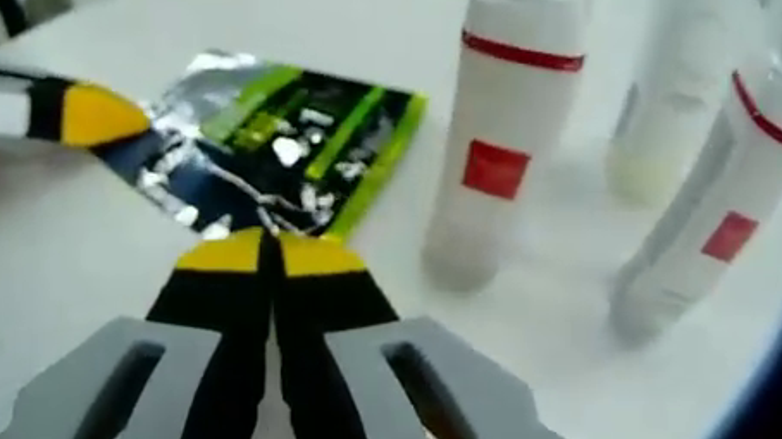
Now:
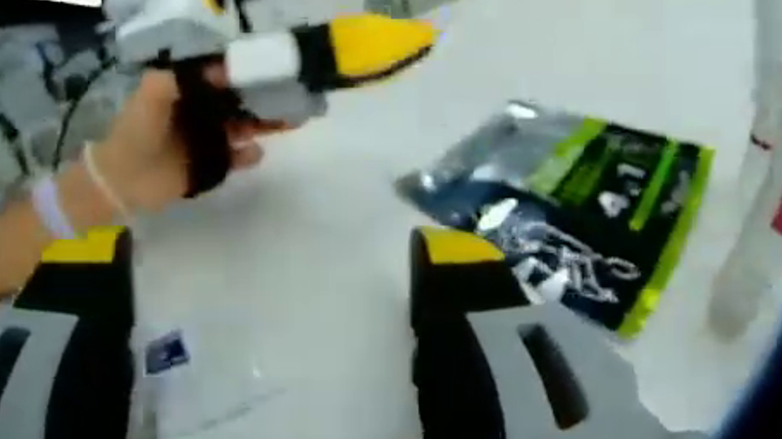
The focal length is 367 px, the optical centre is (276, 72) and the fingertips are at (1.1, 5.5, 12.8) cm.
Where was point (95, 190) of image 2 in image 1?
out of view
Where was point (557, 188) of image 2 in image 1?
[231, 135]
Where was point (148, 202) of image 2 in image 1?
out of view
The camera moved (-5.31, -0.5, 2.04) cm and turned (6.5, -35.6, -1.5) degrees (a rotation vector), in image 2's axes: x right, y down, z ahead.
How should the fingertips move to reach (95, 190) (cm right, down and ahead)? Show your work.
Match in image 1: out of view, so can't triangulate
Depth by eye ≈ 19.5 cm
Right of the camera ≈ -11.0 cm
Down from the camera ≈ 7.1 cm
From the fingertips = (right, down, depth) - fingertips = (-11.0, 7.1, 19.5) - (1.1, 5.5, 12.8) = (-12.1, 1.6, 6.7) cm
Is that point where the fingertips would close? no
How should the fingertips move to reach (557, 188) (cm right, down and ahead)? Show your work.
Match in image 1: (231, 135)
Lens distortion: too large to triangulate
Depth by eye ≈ 13.4 cm
Right of the camera ≈ 13.8 cm
Down from the camera ≈ 5.7 cm
From the fingertips = (right, down, depth) - fingertips = (13.8, 5.7, 13.4) - (1.1, 5.5, 12.8) = (12.7, 0.2, 0.6) cm
Is that point where the fingertips would close? no
